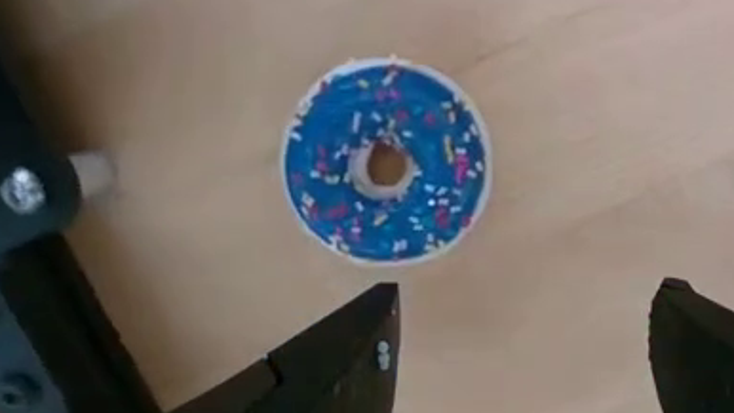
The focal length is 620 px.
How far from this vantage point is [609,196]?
141mm

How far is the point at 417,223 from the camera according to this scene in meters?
0.137

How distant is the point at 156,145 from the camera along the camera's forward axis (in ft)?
0.507

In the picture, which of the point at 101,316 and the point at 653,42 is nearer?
the point at 653,42

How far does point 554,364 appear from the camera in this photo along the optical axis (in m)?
0.151

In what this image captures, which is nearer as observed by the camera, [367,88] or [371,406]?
[371,406]

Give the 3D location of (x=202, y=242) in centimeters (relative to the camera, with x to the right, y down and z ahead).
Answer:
(-4.0, 0.9, 15.8)

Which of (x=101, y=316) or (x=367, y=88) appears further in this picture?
(x=101, y=316)

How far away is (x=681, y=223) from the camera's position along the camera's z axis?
140 mm

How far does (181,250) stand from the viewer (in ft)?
0.520

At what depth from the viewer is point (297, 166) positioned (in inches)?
5.40

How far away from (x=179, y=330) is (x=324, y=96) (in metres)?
0.072

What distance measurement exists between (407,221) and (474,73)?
0.038m

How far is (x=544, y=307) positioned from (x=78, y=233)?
4.57 inches

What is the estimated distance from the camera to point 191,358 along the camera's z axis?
0.163 meters

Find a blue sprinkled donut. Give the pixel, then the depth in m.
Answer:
(386, 164), 0.138 m

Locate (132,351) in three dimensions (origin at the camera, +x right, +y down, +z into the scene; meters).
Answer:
(-0.059, 0.037, 0.165)

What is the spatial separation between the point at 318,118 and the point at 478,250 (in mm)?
49
